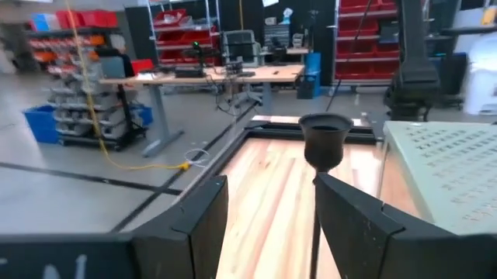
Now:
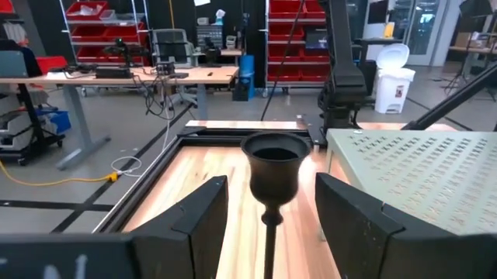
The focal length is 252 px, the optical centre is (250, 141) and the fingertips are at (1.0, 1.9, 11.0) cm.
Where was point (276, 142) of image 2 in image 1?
[325, 121]
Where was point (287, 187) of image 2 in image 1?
[332, 157]
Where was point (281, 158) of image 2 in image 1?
[326, 129]
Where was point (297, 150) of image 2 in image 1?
[341, 127]
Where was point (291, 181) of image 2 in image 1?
[335, 153]
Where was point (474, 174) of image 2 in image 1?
out of view
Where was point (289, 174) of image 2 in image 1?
[333, 147]
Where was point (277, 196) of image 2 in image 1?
[323, 164]
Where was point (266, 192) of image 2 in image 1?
[315, 159]
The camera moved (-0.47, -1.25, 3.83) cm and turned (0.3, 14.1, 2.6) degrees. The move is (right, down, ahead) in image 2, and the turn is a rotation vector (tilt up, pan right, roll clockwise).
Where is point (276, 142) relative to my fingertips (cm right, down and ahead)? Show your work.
Same point in image 1: (325, 121)
Lens distortion: small
Corrected for the turn = (325, 121) rotated by (-0.3, -14.1, -2.6) degrees = (260, 121)
Disparity in y = 121 - 142 = -21 px
Pixels from centre = 121 - 141 = -20 px
Depth = (focal length × move down - pixels from centre × move ahead) / disparity = (252 × (-1.25) - (-20) × 3.83) / (-21) = (-315 - (-76.6)) / (-21) = -238.4 / (-21) = 11.4 cm
Right of the camera = (x - centre x) × depth / focal length = (276 - 250) × 11.4 / 252 = 1.2 cm
Down from the camera = (y - centre y) × depth / focal length = (142 - 141) × 11.4 / 252 = 0.0 cm
Offset = (right, down, depth) - fingertips = (1.2, 0.0, 11.4) - (1.0, 1.9, 11.0) = (0.2, -1.9, 0.4) cm
Between the fingers? maybe
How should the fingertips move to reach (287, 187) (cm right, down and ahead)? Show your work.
Same point in image 1: (332, 157)
Lens distortion: small
Corrected for the turn = (332, 157) rotated by (-0.3, -14.1, -2.6) degrees = (268, 155)
Disparity in y = 155 - 187 = -32 px
Pixels from centre = 155 - 141 = 14 px
Depth = (focal length × move down - pixels from centre × move ahead) / disparity = (252 × (-1.25) - 14 × 3.83) / (-32) = (-315 - 53.62) / (-32) = -368.62 / (-32) = 11.5 cm
Right of the camera = (x - centre x) × depth / focal length = (287 - 250) × 11.5 / 252 = 1.7 cm
Down from the camera = (y - centre y) × depth / focal length = (187 - 141) × 11.5 / 252 = 2.1 cm
Offset = (right, down, depth) - fingertips = (1.7, 2.1, 11.5) - (1.0, 1.9, 11.0) = (0.7, 0.2, 0.5) cm
Between the fingers? yes
